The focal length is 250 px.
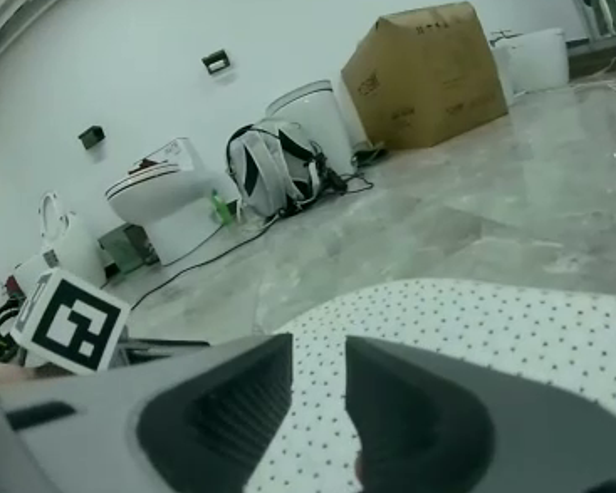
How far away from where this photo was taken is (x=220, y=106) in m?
1.591

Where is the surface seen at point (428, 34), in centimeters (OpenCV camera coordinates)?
(54.6, -95.4, 83.9)

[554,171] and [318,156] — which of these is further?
[318,156]

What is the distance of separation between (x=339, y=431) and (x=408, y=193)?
56.9cm

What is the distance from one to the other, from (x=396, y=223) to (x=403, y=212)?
54mm

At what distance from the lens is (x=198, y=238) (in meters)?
1.301

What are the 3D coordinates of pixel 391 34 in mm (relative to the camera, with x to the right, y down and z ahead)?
(370, -942, 862)

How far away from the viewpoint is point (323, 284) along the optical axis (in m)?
0.408

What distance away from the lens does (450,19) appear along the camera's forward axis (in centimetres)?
81.0

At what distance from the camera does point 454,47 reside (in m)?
0.861

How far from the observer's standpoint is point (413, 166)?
2.759 ft

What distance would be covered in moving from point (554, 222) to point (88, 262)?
7.480 feet

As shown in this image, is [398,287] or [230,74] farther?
[230,74]

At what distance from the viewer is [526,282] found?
21.1cm

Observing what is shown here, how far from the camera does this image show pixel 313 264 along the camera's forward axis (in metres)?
0.496

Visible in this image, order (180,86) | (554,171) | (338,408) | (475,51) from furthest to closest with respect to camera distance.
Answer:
(180,86) > (475,51) > (554,171) > (338,408)

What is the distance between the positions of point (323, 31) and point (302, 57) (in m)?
0.269

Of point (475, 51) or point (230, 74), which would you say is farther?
point (230, 74)

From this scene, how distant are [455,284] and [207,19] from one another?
2.202 m

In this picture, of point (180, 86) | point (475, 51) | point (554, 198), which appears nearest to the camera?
point (554, 198)

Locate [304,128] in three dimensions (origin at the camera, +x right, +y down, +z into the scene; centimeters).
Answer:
(-1.8, -50.0, 100.0)

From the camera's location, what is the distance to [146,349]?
0.203 m

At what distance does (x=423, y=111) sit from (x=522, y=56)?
60.77 inches
